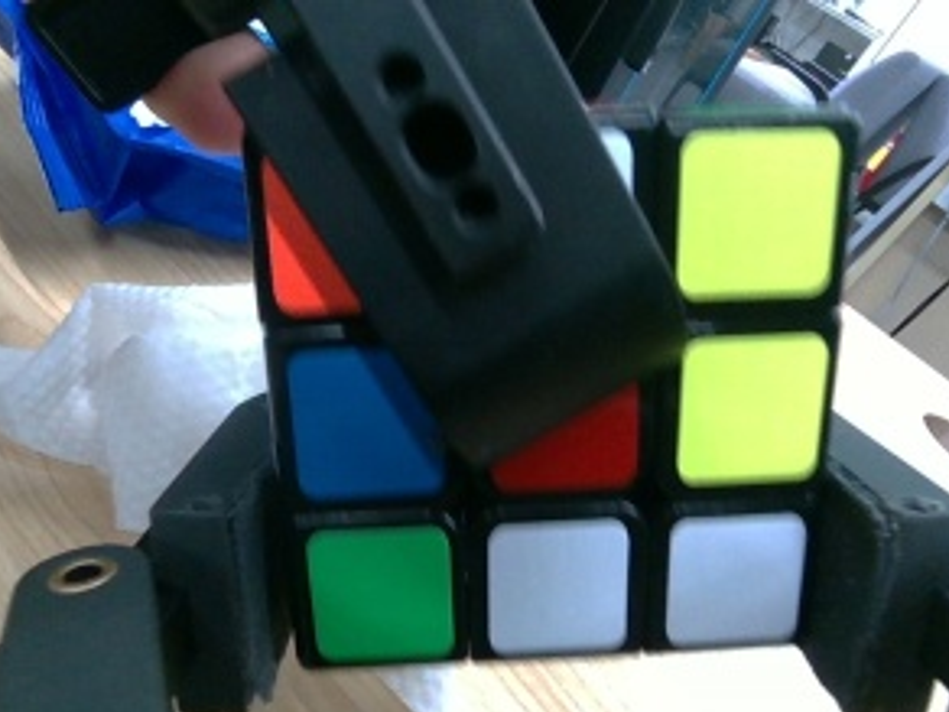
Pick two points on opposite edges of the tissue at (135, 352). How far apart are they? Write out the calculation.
Actual size ≈ 5.0 cm
Endpoints: (50, 452), (192, 287)
Apparent size = √((192 - 50)² + (452 - 287)²) = 218 px
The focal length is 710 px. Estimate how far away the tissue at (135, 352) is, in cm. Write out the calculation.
Distance = focal length · actual size / apparent size = 710 · 5.0 / 218 = 16.3 cm
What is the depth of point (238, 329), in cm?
16.5
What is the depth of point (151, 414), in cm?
15.8
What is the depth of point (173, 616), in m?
0.07
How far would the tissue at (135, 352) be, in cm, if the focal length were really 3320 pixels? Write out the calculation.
Distance = focal length · actual size / apparent size = 3320 · 5.0 / 218 = 76.1 cm
